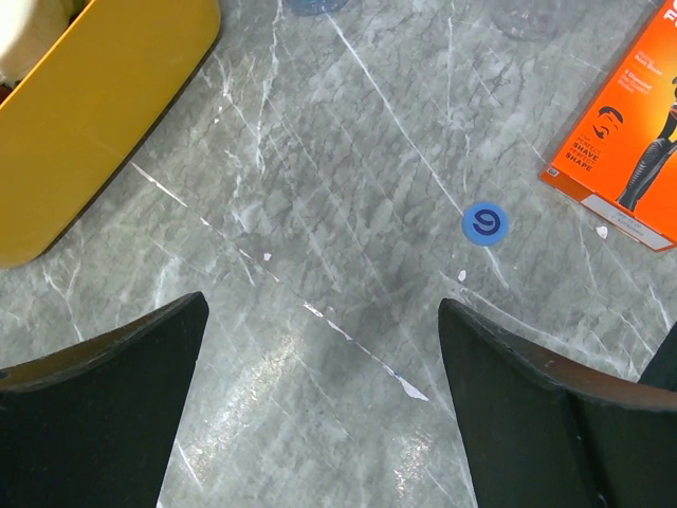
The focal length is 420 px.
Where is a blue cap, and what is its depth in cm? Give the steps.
Location: (485, 219)
Edges: (462, 224), (508, 224)
Span in pixels = 508 - 462 = 46 px
Actual span: about 3.4 cm
Distance from the camera = focal length * actual span / span in pixels = 420 * 3.4 / 46 = 31.0 cm
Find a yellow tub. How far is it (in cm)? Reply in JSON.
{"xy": [76, 116], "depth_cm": 25.4}
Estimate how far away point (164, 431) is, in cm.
11.5
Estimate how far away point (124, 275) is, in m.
0.31
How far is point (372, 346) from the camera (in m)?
0.29
